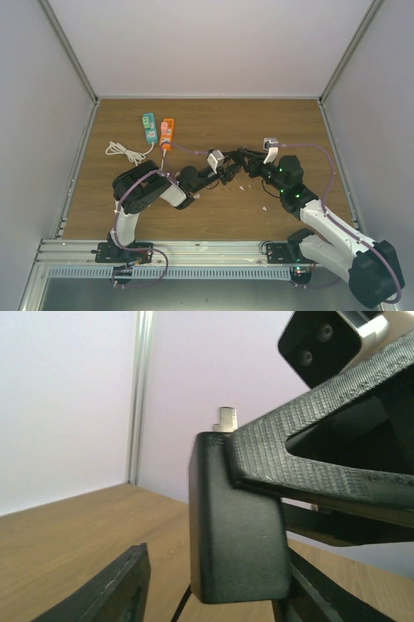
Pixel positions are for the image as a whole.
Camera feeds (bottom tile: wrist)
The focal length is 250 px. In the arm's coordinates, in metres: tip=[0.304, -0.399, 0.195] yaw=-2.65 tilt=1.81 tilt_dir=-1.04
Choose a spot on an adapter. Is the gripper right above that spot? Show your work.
Adapter: at (236, 524)
Going straight down, the gripper lands at: (208, 560)
Error right in the image ≈ 0.004 m
Error up in the image ≈ -0.022 m (as if seen from straight overhead; perspective puts the point's pixel above the landing spot)
Image right, in the arm's axes = (cos(yaw), sin(yaw)) = (cos(-2.65), sin(-2.65)) = (-0.882, -0.472)
Image up, in the arm's axes = (-sin(yaw), cos(yaw)) = (0.472, -0.882)
Move = error right · image right + error up · image up = 0.004 · (-0.882, -0.472) + (-0.022) · (0.472, -0.882) = (-0.014, 0.018) m
New position = tip + move = (0.304, -0.399) + (-0.014, 0.018) = (0.290, -0.381) m
Length of the move = √((-0.014)² + 0.018²) = 0.023 m
Lined up (within 0.02 m)? 0.023 ≥ 0.02, so no
